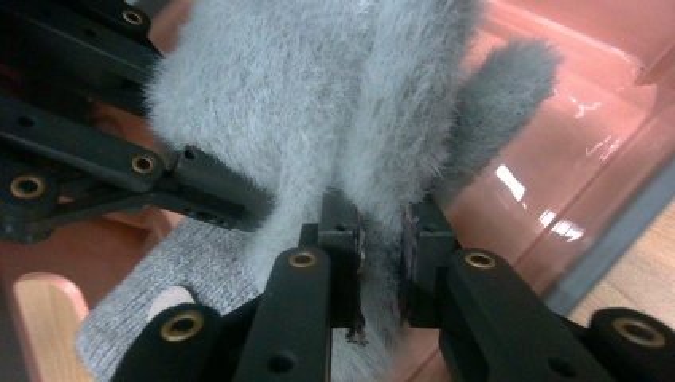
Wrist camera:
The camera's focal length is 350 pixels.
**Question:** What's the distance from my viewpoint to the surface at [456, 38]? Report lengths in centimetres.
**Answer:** It's about 7.9 cm away.

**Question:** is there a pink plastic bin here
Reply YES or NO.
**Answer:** YES

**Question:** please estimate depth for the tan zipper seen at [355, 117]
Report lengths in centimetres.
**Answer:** The camera can't see the tan zipper from here.

